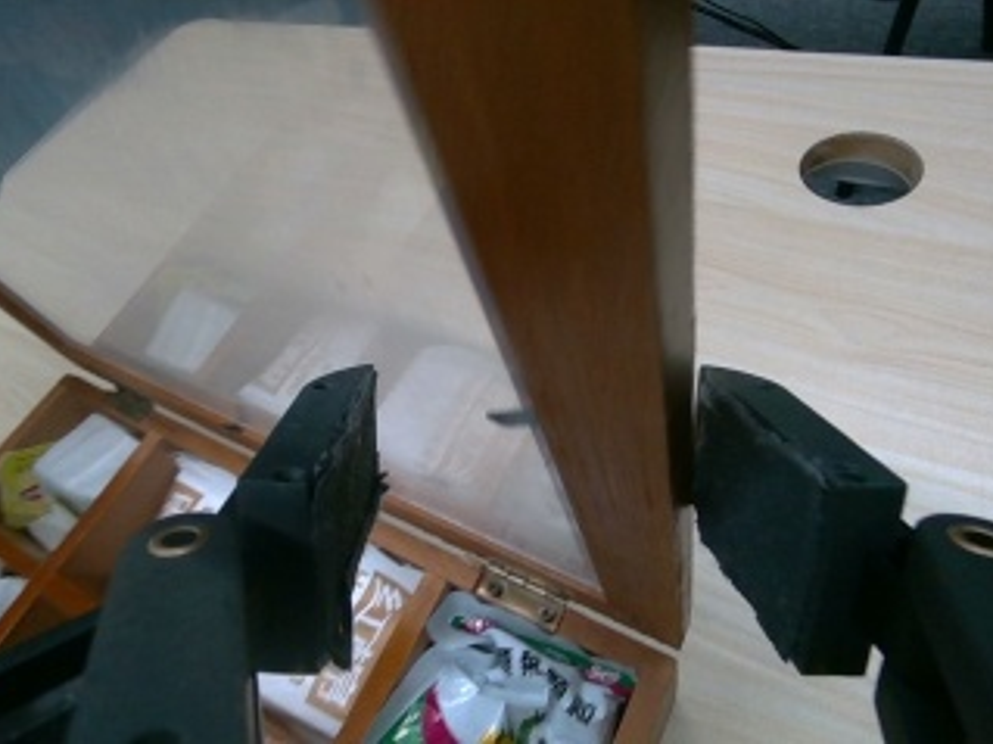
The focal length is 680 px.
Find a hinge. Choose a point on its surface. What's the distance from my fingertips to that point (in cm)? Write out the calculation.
Where the fingertips would meet: at (528, 422), depth ≈ 11.2 cm
Hinge: at (505, 589), depth ≈ 18.3 cm
Forward = object depth − fingertip depth = 18.3 − 11.2 = 7.1 cm
Right of the fingertips ≈ 0.0 cm
Down from the fingertips ≈ 5.1 cm
Straight-line distance = √(forward² + right² + down²) = √(7.1² + 0.0² + 5.1²) = 8.7 cm
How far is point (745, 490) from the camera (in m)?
0.082
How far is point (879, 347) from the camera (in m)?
0.253
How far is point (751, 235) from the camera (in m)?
0.297
